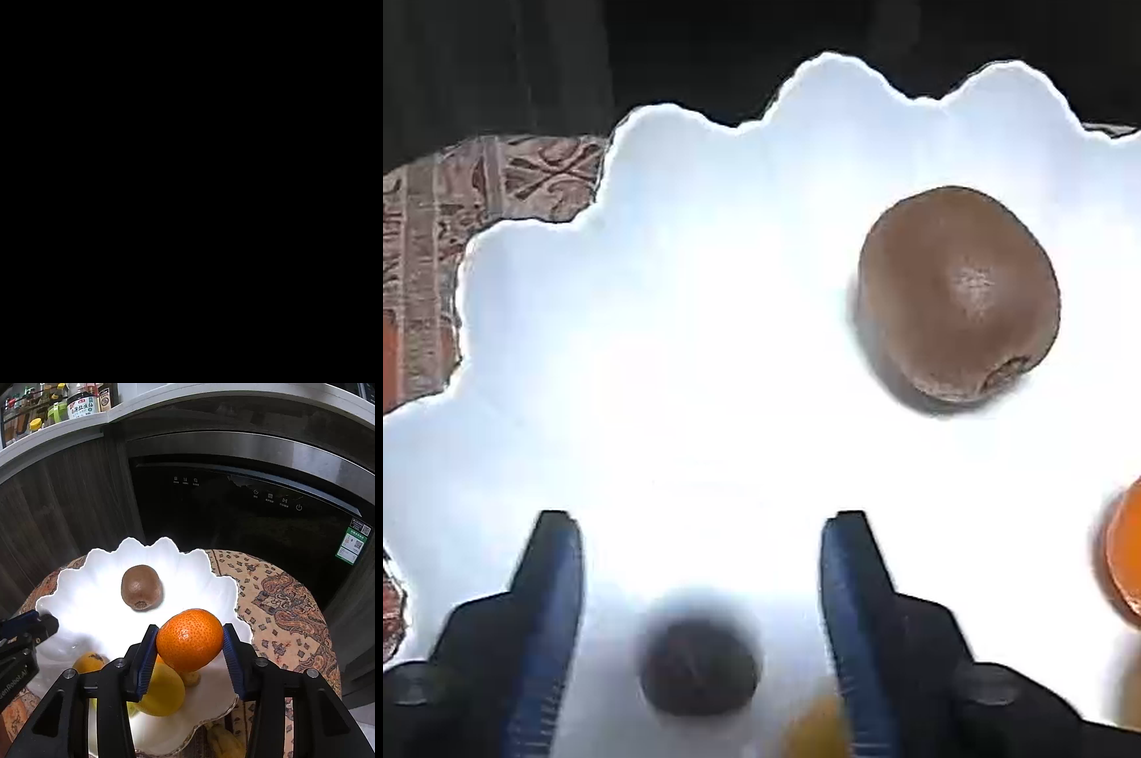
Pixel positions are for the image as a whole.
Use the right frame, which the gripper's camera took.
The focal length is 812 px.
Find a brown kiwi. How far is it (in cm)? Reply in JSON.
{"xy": [955, 296], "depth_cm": 20.7}
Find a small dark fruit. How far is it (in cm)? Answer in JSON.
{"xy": [698, 664], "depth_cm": 18.9}
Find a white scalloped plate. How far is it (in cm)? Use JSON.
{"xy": [577, 354], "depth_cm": 21.2}
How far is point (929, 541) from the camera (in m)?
0.213
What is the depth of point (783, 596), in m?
0.204
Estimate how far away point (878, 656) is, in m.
0.086
